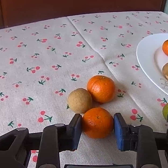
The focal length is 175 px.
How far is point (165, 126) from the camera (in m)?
0.176
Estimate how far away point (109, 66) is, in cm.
24.4
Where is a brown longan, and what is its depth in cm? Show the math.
Position in the image: (79, 101)
Endpoints: (69, 106), (91, 95)
Size in the image = √((91 − 69)² + (106 − 95)²) = 25 px
True size ≈ 2.5 cm
Distance = focal length × true size / size in the image = 175 × 2.5 / 25 = 17.5 cm
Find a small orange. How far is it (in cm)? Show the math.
Position in the image: (97, 122)
Endpoints: (96, 107), (99, 138)
Size in the image = √((99 − 96)² + (138 − 107)²) = 31 px
True size ≈ 2.7 cm
Distance = focal length × true size / size in the image = 175 × 2.7 / 31 = 15.2 cm
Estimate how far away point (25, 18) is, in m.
0.347
